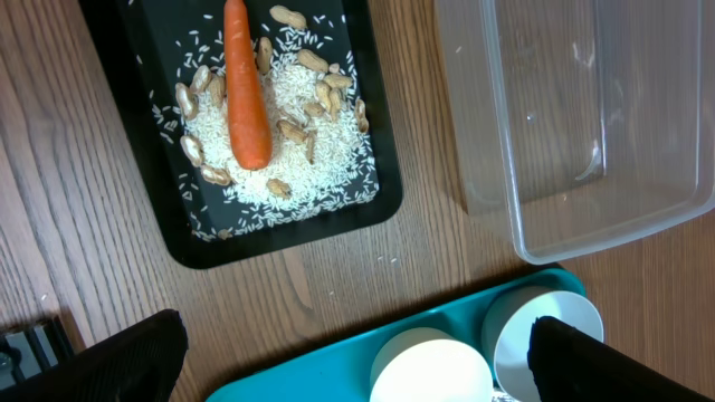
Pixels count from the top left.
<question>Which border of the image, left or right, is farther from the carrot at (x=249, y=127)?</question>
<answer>Right.</answer>
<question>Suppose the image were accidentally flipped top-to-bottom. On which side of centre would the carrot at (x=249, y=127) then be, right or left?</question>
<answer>Left.</answer>
